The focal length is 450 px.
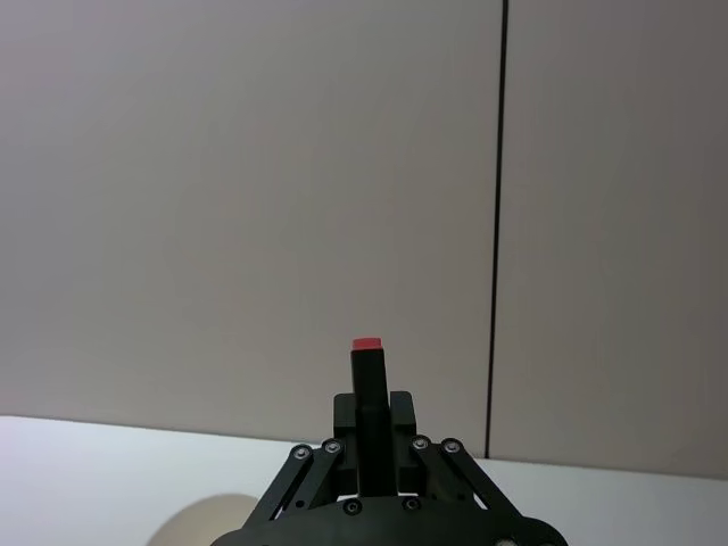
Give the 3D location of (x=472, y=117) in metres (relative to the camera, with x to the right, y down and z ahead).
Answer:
(0.085, -0.119, 0.341)

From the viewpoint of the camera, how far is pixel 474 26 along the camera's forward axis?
318 millimetres

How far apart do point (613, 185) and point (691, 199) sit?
55 mm

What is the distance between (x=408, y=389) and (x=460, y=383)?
51 mm

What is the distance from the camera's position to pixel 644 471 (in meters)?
0.430

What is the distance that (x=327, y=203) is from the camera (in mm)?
392

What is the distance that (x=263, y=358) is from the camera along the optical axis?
47.2cm

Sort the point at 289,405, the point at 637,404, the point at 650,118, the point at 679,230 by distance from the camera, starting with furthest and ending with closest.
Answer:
the point at 289,405, the point at 637,404, the point at 679,230, the point at 650,118

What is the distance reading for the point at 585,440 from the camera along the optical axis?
0.430 m

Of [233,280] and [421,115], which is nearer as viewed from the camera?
[421,115]

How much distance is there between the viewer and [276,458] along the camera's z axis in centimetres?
48.5

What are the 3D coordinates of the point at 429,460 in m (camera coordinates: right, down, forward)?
(0.023, 0.062, 0.149)

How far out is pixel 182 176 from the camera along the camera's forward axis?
1.347 feet

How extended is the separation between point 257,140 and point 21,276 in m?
0.332

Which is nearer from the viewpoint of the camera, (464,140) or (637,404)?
(464,140)

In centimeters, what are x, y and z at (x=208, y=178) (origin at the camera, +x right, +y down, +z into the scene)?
(-13.8, -8.7, 40.6)

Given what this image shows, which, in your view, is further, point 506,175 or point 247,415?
point 247,415

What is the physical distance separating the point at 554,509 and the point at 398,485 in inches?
13.10

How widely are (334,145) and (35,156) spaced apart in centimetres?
30.1

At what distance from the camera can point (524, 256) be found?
0.374 meters

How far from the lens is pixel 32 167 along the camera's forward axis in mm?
437

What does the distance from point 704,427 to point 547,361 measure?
151 millimetres

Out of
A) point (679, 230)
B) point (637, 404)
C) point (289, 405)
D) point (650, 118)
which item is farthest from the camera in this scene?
point (289, 405)
